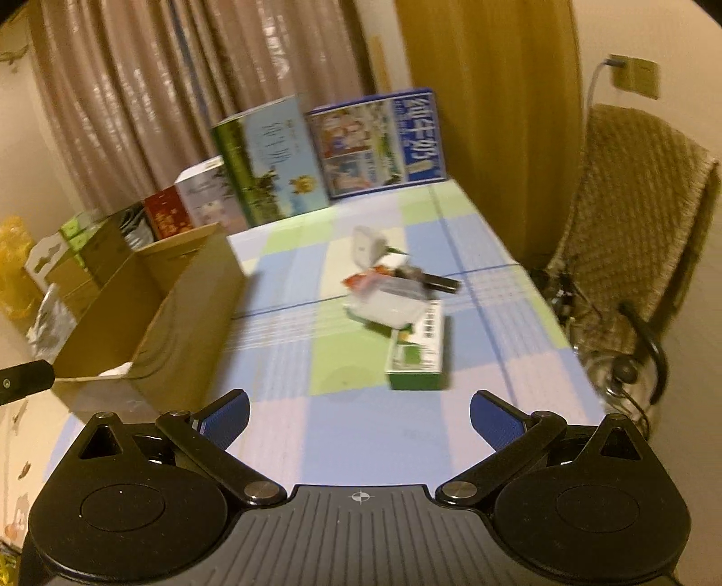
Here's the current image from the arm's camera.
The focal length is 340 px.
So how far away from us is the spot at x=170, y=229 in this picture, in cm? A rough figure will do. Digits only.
76
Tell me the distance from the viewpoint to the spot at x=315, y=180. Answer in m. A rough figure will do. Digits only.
0.73
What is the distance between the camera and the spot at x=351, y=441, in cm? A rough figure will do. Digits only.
33
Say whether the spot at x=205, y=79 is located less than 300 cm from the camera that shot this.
yes
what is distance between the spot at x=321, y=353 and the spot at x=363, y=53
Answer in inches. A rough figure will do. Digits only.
59
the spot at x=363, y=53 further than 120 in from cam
no
